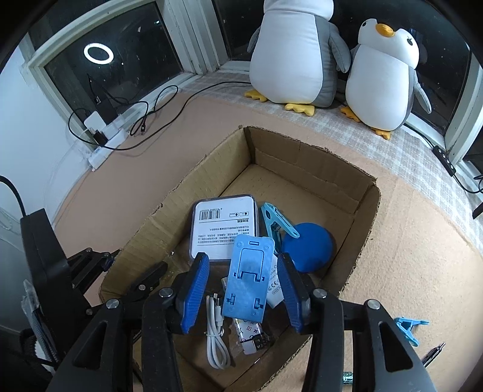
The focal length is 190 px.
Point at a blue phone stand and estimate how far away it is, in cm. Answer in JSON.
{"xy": [248, 280], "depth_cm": 15.2}
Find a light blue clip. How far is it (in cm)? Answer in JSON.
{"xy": [276, 224], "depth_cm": 18.6}
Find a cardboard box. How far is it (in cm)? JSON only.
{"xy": [317, 156], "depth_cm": 17.3}
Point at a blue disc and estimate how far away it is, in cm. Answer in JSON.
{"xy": [307, 248], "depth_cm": 16.2}
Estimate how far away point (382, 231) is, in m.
0.176
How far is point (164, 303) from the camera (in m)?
0.067
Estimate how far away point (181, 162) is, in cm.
28.8
